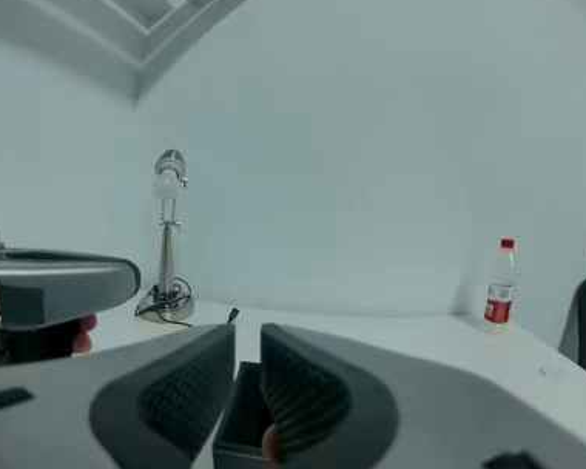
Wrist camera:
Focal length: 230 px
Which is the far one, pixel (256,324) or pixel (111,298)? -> Pixel (256,324)
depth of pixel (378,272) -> Around 63.5 centimetres
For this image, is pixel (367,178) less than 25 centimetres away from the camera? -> No
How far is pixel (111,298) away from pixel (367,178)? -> Around 61.9 centimetres
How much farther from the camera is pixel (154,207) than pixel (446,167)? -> Around 10.6 centimetres
